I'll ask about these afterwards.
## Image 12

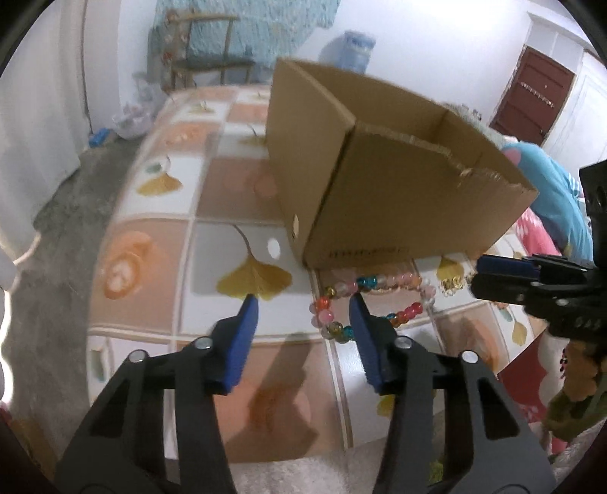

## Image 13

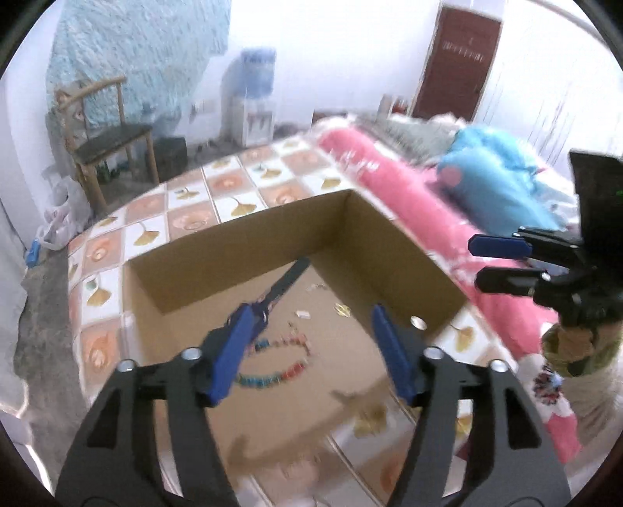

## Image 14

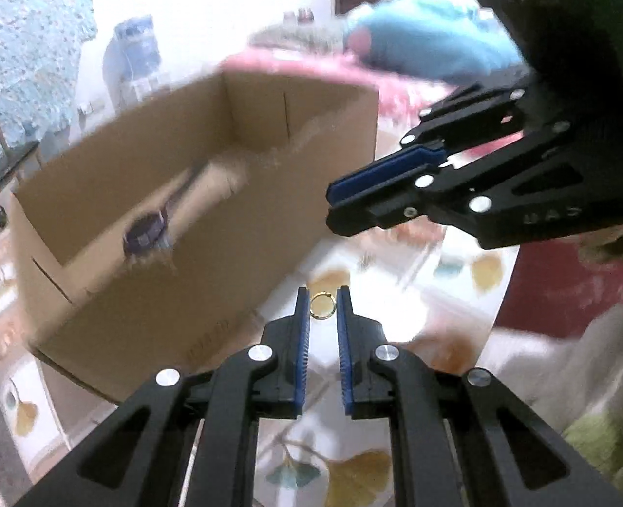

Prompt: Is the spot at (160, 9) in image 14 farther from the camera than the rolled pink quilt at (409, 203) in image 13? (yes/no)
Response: yes

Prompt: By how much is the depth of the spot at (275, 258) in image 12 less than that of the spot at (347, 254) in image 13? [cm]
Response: 20.7 cm

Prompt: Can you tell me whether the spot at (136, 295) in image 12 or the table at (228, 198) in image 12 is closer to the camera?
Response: the spot at (136, 295) in image 12

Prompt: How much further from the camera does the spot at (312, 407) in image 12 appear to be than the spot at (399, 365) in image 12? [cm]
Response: 4.5 cm

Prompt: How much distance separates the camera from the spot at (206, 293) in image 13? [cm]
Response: 28.8 cm

